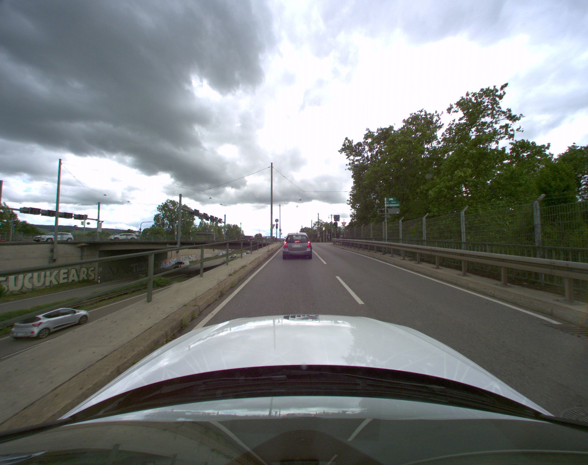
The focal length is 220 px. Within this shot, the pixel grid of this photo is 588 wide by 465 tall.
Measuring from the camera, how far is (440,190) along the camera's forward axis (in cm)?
1270

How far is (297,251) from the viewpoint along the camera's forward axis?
12.4 metres

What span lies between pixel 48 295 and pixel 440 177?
145 feet

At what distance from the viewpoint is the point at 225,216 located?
6156 centimetres

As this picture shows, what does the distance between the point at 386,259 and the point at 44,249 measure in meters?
43.2

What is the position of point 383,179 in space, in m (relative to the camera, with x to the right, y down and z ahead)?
(6.71, -4.04, 17.40)

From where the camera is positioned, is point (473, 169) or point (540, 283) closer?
point (540, 283)

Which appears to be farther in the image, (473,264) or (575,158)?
(575,158)

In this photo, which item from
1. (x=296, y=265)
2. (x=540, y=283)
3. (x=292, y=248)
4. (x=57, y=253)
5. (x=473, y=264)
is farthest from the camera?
(x=57, y=253)

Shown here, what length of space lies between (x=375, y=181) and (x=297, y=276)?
42.3 ft

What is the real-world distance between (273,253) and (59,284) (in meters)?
35.8

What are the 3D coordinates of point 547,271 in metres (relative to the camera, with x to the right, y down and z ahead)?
(5.15, 0.82, 4.55)

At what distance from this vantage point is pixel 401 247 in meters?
11.0

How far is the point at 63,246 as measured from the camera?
32318 mm

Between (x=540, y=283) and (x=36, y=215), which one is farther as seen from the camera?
(x=36, y=215)

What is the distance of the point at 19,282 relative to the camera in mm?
27173

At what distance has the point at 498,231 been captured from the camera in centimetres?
679

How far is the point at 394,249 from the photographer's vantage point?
13.5 metres

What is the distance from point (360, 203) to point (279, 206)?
4586 cm

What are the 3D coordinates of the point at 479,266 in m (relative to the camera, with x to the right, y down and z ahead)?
(5.84, 1.13, 7.09)

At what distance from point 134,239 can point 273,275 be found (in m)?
48.6

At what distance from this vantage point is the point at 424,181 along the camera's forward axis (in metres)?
17.3

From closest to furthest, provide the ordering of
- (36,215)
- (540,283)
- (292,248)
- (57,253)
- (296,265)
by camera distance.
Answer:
(540,283) → (296,265) → (292,248) → (57,253) → (36,215)
